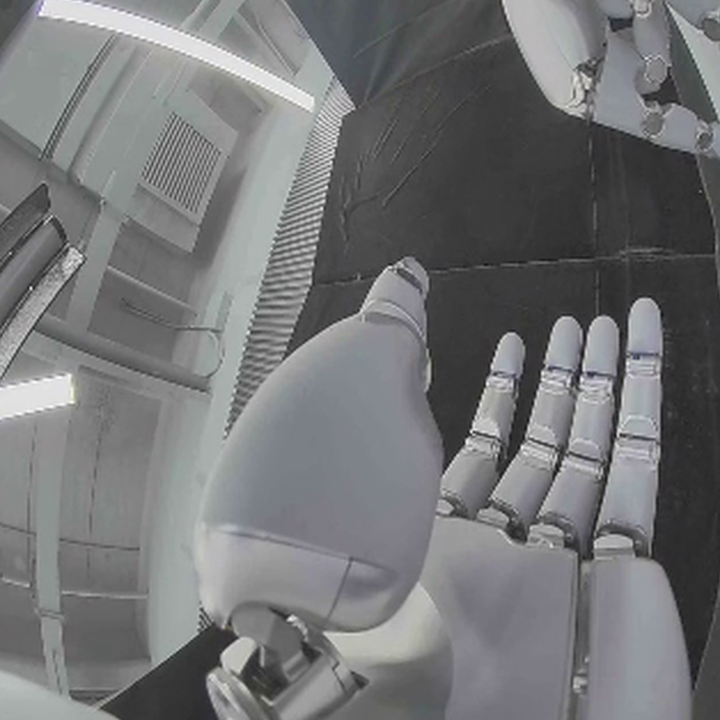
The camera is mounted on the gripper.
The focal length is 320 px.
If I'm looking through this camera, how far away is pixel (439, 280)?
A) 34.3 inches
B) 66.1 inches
A
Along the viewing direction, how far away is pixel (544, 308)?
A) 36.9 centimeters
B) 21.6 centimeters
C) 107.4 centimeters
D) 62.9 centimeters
D
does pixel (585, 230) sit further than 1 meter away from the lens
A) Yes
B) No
B
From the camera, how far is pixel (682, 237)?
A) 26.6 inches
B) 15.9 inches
B
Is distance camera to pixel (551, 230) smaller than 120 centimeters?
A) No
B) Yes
B
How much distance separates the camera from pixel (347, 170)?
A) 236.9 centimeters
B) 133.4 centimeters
B
